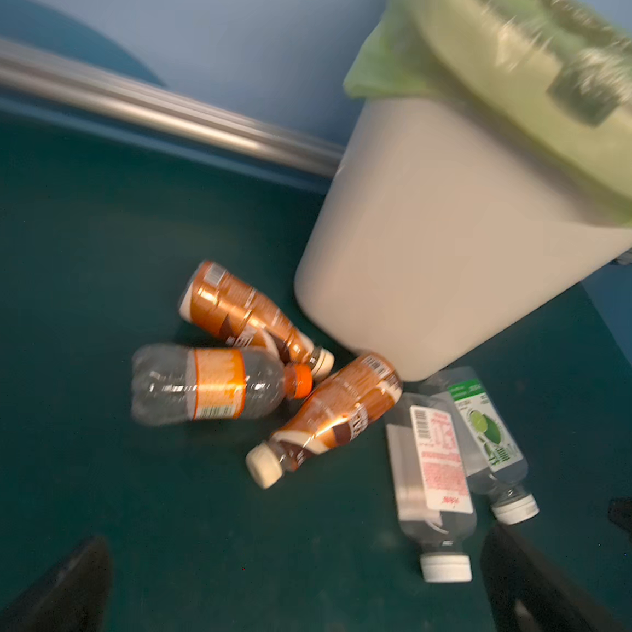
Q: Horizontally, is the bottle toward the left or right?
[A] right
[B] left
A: B
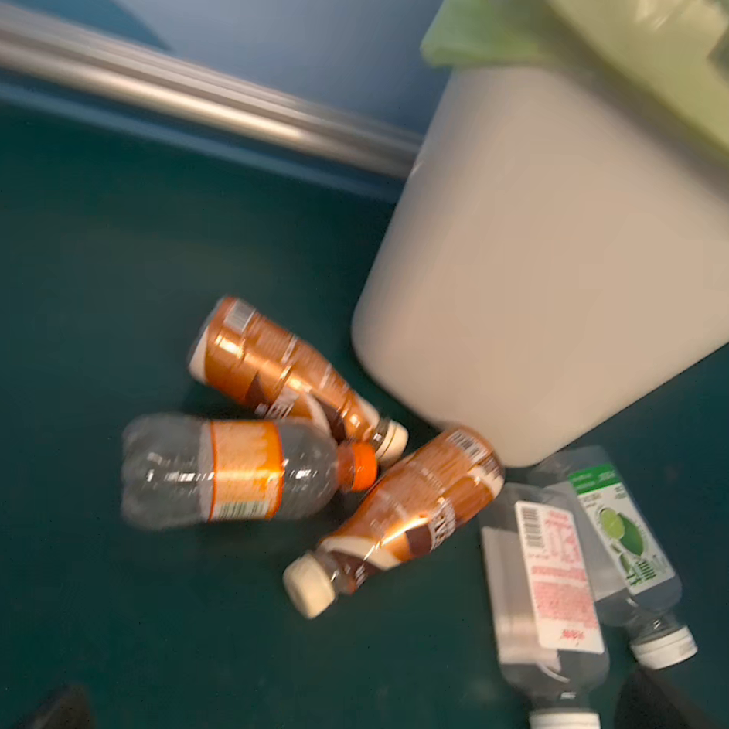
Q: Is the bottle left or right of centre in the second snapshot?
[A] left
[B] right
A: A
